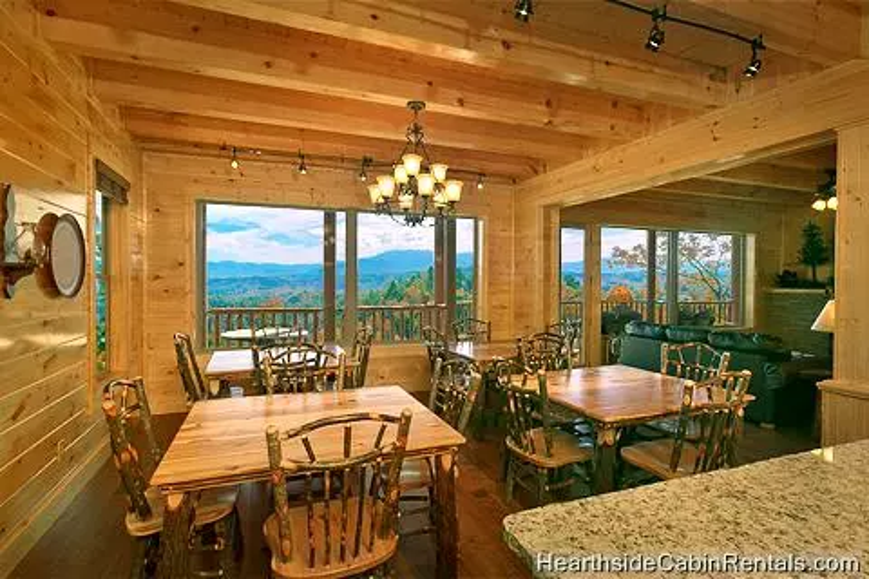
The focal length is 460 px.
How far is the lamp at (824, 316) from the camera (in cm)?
367.6
